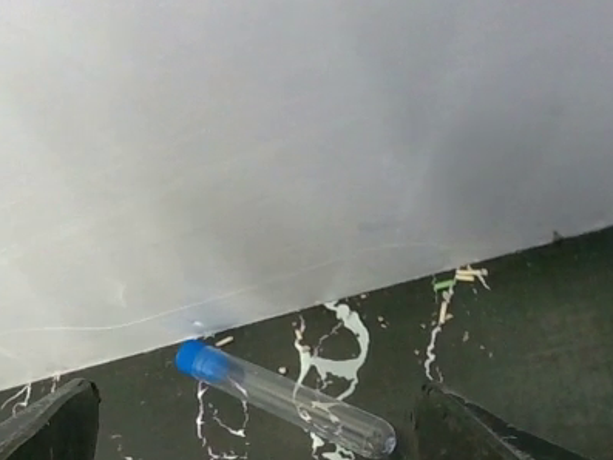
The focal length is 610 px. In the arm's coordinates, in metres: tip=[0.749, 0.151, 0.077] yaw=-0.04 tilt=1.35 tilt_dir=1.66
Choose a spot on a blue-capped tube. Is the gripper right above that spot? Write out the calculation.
Blue-capped tube: at (335, 422)
Where the gripper would land: (335, 440)
Gap right in the image ≈ 0.002 m
Gap up in the image ≈ 0.005 m
Image right, in the arm's axes = (cos(yaw), sin(yaw)) = (cos(-0.04), sin(-0.04)) = (0.999, -0.040)
Image up, in the arm's axes = (-sin(yaw), cos(yaw)) = (0.040, 0.999)
Move = gap right × image right + gap up × image up = 0.002 × (0.999, -0.040) + 0.005 × (0.040, 0.999) = (0.002, 0.005) m
Goal = tip + move = (0.749, 0.151) + (0.002, 0.005) = (0.751, 0.156) m
Length of the move = √(0.002² + 0.005²) = 0.005 m
Lined up (within 0.02 m)? 0.005 < 0.02, so yes
